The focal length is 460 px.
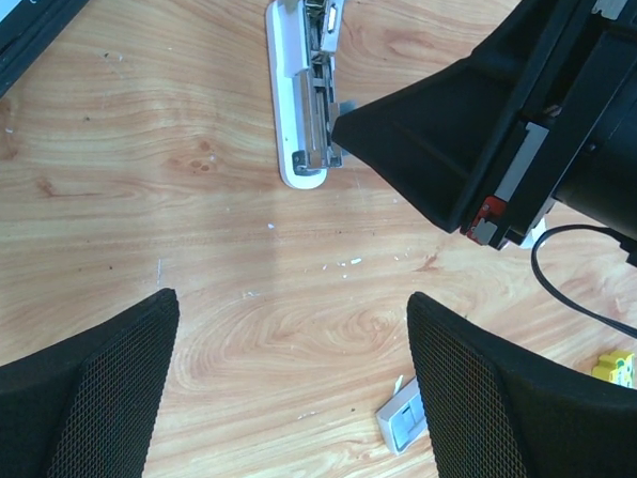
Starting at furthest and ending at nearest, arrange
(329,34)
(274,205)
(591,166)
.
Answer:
1. (274,205)
2. (329,34)
3. (591,166)

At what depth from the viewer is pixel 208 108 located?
9.36 inches

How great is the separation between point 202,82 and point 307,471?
0.24m

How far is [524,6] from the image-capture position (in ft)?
0.49

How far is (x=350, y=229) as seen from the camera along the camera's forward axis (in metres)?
0.30

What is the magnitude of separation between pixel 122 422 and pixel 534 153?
14.9cm

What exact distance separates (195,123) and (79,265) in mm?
90

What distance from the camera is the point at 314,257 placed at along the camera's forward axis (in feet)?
0.94

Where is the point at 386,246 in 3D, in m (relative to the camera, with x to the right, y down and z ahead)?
(0.046, 0.005, 0.324)

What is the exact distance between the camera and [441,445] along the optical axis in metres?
0.12

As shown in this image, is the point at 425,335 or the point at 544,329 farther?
the point at 544,329

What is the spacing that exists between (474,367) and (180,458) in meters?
0.20

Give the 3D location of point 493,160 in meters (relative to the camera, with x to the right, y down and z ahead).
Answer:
(0.062, -0.028, 0.168)

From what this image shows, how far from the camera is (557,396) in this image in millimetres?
70

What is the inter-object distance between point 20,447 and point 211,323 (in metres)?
0.18

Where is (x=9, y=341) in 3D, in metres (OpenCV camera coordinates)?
(-0.131, 0.043, 0.186)

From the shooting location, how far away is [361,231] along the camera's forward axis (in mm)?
309

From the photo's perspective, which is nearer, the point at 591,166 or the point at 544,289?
the point at 591,166

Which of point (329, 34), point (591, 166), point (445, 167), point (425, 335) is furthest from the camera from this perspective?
point (329, 34)

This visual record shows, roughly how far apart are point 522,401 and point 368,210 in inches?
9.47

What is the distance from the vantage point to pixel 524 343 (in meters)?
0.45

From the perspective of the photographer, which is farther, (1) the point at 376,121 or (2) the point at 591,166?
(1) the point at 376,121

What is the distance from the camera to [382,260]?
32.2 cm
